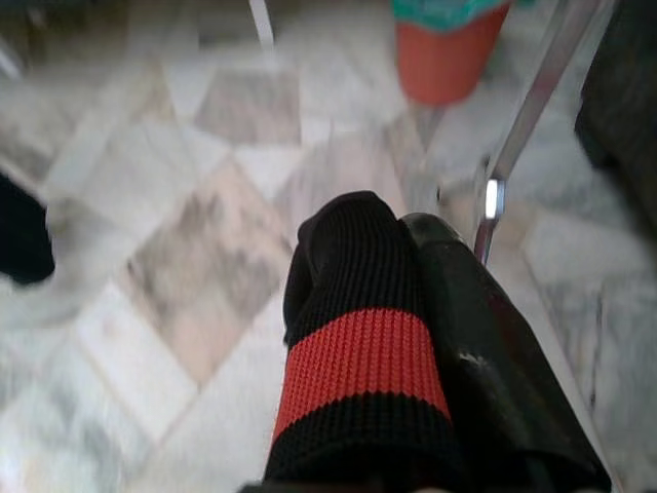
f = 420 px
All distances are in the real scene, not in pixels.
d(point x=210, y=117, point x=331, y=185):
14.7 in.
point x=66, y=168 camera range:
39.2 in.
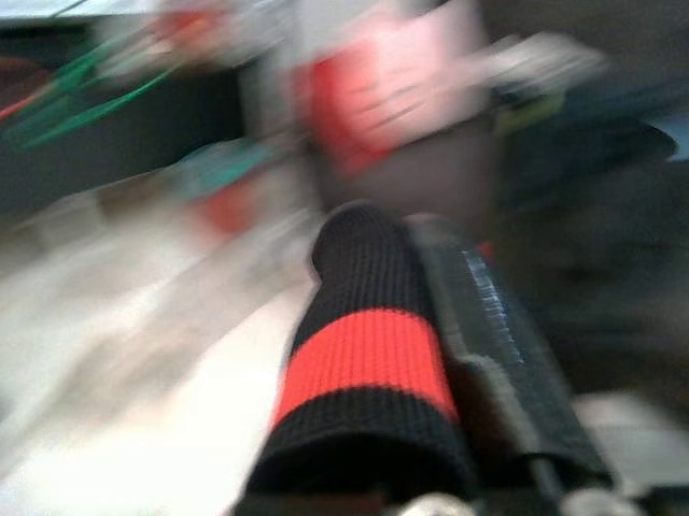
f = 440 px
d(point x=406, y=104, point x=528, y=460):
38.4 in.
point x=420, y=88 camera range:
37.9 in.
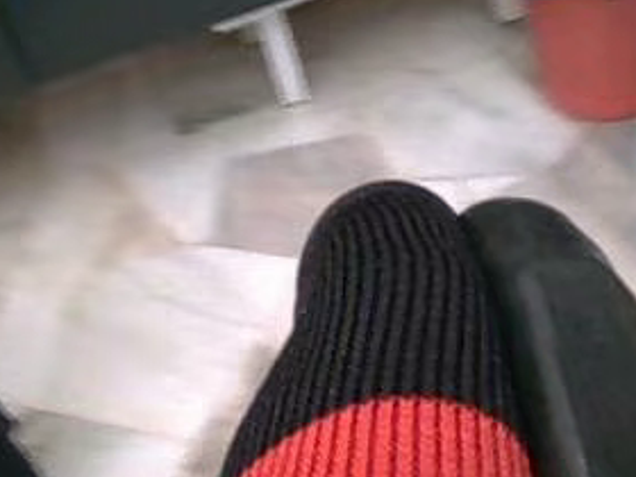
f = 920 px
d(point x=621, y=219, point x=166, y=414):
23.6 in.
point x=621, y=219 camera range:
44.8 in.
